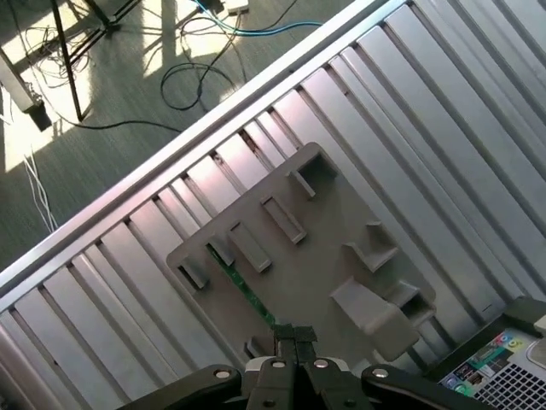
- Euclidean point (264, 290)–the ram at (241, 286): 32 millimetres.
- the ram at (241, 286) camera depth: 339 millimetres.
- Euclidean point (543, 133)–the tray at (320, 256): 284 millimetres.
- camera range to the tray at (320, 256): 360 millimetres.
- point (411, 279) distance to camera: 361 millimetres.
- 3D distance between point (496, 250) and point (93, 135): 1265 millimetres.
